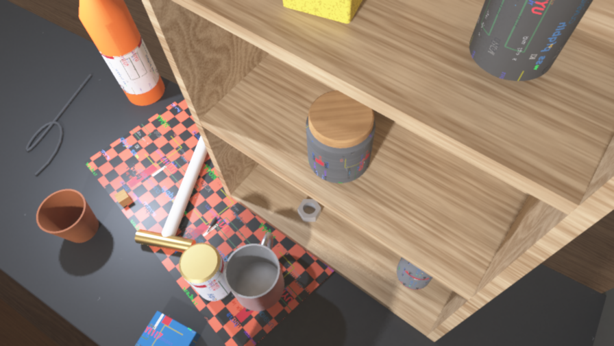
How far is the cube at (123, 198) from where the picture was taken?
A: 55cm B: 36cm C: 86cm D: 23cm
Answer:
C
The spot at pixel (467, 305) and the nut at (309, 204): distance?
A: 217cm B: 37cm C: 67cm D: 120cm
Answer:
B
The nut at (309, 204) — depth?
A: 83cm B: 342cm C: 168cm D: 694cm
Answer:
A
